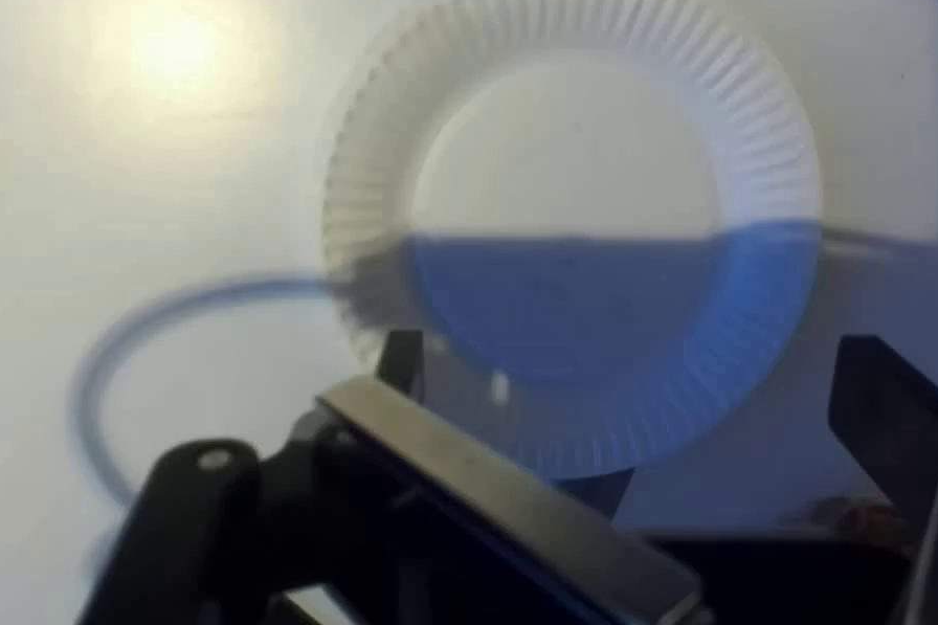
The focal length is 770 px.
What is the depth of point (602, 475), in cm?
35.1
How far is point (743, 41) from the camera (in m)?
0.334
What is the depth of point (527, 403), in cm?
34.1
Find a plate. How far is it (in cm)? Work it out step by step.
Pixel: (567, 155)
Endpoints: (361, 72), (787, 338)
Span in the image = √((787 − 361)² + (338 − 72)²) = 502 px
Physical span ≈ 22.5 cm
Depth = focal length × physical span / span in the image = 770 × 22.5 / 502 = 34.5 cm
